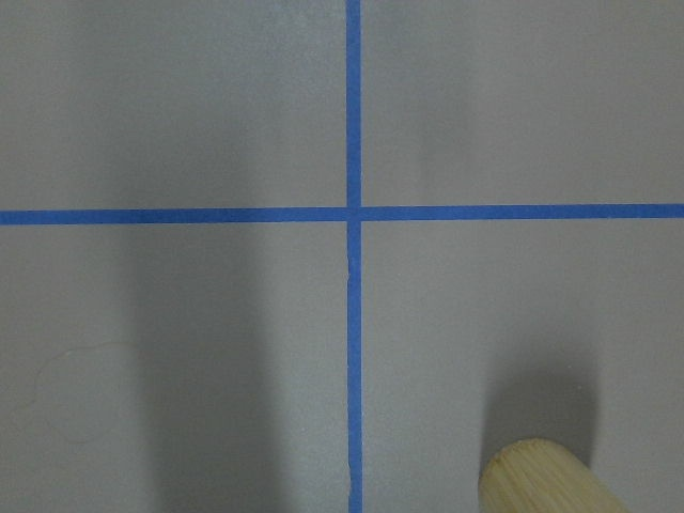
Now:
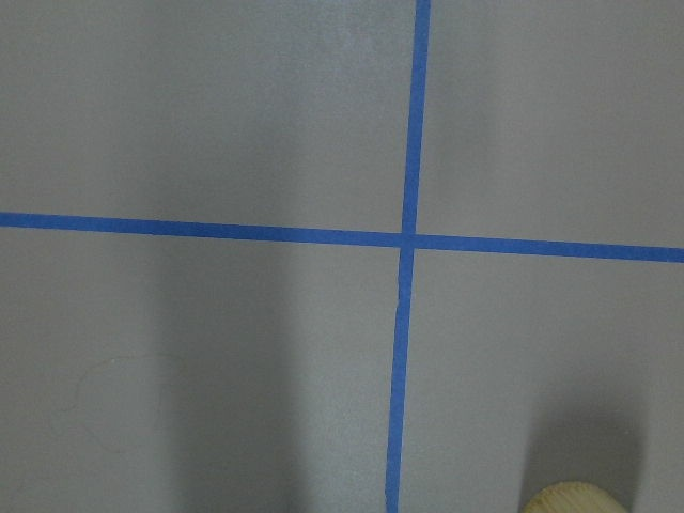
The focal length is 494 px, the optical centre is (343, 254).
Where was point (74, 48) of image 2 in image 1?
[5, 41]
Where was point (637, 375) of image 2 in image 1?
[586, 331]
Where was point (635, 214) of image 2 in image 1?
[575, 173]
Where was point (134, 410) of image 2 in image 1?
[94, 401]
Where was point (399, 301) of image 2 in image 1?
[349, 275]
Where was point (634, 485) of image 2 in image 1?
[590, 438]
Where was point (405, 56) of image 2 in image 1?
[339, 29]
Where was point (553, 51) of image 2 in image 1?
[484, 17]
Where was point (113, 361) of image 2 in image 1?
[70, 353]
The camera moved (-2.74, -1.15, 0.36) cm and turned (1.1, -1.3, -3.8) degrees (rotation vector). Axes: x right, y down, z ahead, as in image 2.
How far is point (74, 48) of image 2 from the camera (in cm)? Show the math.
Same point in image 1: (5, 41)
Lens distortion: small
Without the rotation = (5, 41) rotated by (-1.1, 1.3, 3.8) degrees = (38, 34)
Shift in x = 38 - 74 = -36 px
Pixels from centre = 38 - 343 = -305 px
Depth = (focal length × move right - pixels from centre × move ahead) / shift = (494 × (-2.74) - (-305) × 0.36) / (-36) = (-1353.56 - (-109.8)) / (-36) = -1243.76 / (-36) = 34.5 cm
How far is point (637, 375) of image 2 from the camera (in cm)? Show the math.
Same point in image 1: (586, 331)
Lens distortion: small
Without the rotation = (586, 331) rotated by (-1.1, 1.3, 3.8) degrees = (595, 358)
Shift in x = 595 - 637 = -42 px
Pixels from centre = 595 - 343 = 252 px
Depth = (focal length × move right - pixels from centre × move ahead) / shift = (494 × (-2.74) - 252 × 0.36) / (-42) = (-1353.56 - 90.72) / (-42) = -1444.28 / (-42) = 34.4 cm
